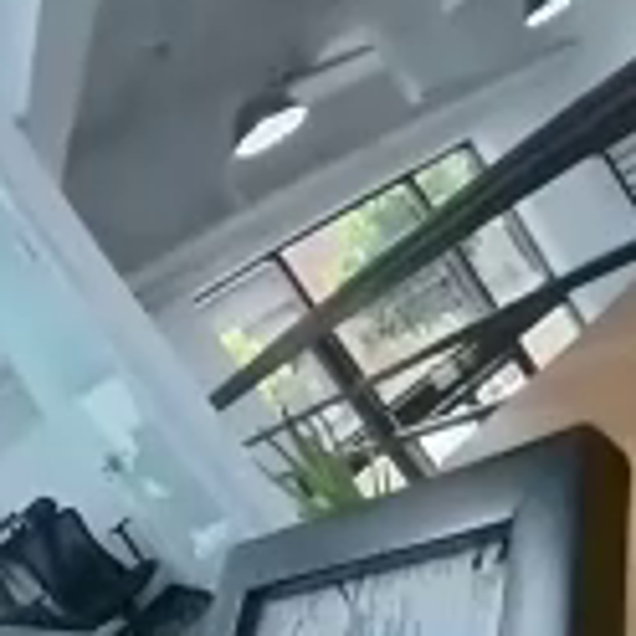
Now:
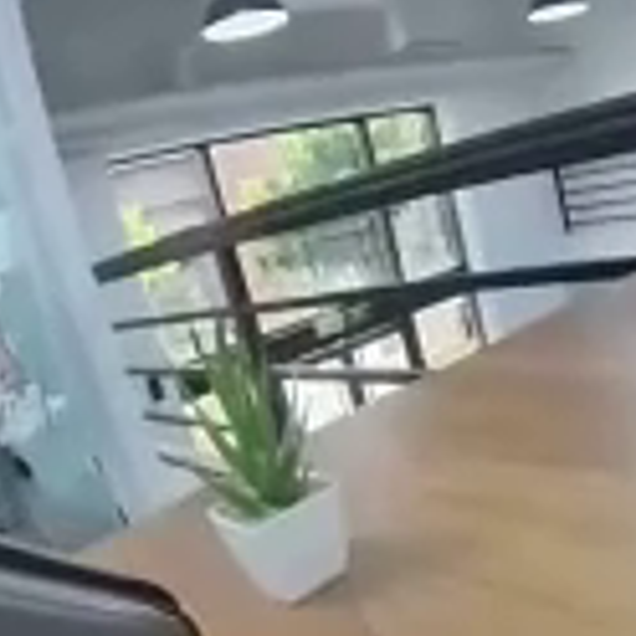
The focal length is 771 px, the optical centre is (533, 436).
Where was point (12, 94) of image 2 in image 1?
[83, 270]
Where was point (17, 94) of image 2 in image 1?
[88, 268]
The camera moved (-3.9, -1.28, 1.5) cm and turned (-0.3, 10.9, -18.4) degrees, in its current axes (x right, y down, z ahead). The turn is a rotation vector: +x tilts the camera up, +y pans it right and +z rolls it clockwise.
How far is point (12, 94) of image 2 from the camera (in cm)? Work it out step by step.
Match in image 1: (83, 270)
Lens distortion: too large to triangulate
Depth ≈ 193.0 cm
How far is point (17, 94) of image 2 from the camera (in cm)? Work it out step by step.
Match in image 1: (88, 268)
Lens distortion: too large to triangulate
Depth ≈ 194.1 cm
